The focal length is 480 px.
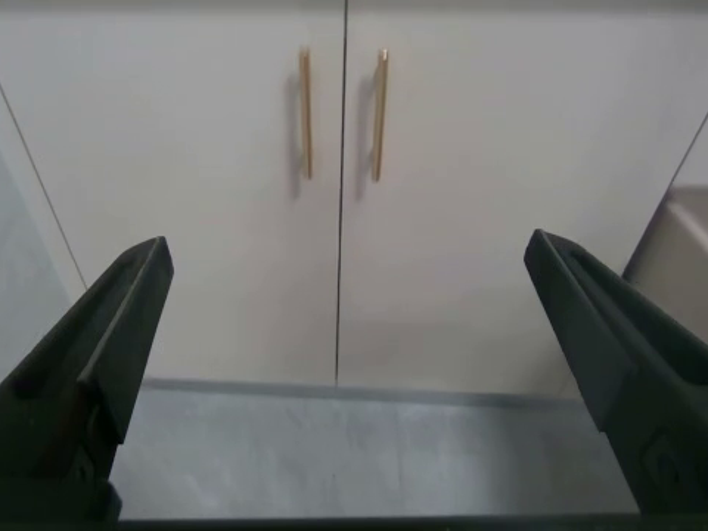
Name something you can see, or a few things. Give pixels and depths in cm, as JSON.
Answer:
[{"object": "cabinet doors", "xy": [214, 177], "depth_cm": 61.4}]

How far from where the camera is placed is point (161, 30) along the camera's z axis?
0.492 meters

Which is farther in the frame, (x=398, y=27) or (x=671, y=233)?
(x=671, y=233)

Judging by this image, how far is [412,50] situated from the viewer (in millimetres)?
514

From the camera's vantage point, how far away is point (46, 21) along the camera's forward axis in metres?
0.482

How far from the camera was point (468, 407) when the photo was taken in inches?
40.60

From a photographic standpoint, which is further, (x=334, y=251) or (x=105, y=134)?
(x=334, y=251)

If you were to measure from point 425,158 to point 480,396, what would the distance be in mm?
603

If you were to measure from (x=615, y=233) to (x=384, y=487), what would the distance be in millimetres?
591

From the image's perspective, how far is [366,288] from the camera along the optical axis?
2.456 ft

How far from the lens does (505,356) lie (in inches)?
33.57

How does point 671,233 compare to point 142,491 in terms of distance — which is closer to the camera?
point 671,233

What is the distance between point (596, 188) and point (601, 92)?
0.129m

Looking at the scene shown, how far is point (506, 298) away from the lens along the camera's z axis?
76.1 centimetres

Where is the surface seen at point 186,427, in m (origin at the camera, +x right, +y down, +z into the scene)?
(-0.352, 0.338, 0.965)

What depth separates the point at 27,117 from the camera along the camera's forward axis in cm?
55.1

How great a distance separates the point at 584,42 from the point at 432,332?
471mm

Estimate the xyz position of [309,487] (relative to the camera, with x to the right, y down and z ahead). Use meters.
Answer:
(-0.087, 0.419, 0.888)
